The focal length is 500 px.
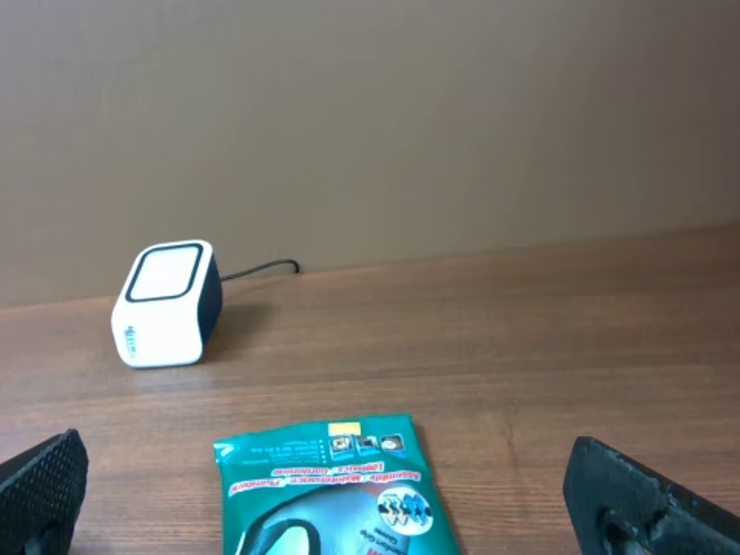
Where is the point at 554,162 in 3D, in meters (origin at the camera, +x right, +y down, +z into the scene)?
(0.210, -0.132, 0.594)

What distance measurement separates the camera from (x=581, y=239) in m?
0.636

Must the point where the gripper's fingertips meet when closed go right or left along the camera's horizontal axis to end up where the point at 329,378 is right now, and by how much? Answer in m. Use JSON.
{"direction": "left", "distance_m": 0.028}

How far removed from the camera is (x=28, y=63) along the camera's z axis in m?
0.533

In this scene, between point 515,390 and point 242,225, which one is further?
point 242,225

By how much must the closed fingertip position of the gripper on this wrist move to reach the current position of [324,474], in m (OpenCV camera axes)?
(-0.019, 0.085, 0.209)

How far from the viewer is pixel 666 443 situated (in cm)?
33.5

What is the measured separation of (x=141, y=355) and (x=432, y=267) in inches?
13.56

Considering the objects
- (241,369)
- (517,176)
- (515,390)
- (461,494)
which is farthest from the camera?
(517,176)

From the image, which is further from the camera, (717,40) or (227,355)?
(717,40)

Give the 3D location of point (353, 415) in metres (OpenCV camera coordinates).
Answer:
(-0.013, 0.107, 0.390)

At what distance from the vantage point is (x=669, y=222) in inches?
24.73

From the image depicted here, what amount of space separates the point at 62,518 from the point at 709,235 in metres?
0.691

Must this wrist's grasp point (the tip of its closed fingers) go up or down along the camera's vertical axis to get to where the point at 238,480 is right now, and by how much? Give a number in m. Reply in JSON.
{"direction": "down", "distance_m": 0.089}

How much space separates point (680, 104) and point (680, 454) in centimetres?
40.9

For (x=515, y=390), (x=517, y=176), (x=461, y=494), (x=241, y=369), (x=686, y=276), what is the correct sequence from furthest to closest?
(x=517, y=176)
(x=686, y=276)
(x=241, y=369)
(x=515, y=390)
(x=461, y=494)

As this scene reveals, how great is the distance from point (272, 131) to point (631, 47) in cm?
39.3

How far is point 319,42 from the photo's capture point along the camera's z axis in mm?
532

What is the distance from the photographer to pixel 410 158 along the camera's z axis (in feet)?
1.932

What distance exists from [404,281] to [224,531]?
1.212 ft

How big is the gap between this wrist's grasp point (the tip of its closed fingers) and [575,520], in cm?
4.7

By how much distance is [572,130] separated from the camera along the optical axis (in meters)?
0.579

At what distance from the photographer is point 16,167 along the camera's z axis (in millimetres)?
584

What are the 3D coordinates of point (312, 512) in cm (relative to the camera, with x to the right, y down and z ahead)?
(-3.2, 12.9, 27.2)

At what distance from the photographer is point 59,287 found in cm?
65.8

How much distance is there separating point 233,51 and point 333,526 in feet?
1.586

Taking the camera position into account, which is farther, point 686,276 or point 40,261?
point 40,261
